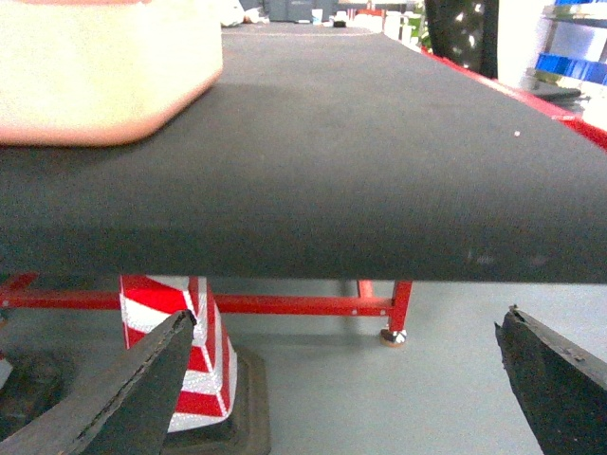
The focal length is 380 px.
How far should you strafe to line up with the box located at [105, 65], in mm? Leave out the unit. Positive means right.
-137
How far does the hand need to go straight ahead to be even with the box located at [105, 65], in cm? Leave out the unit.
17.7
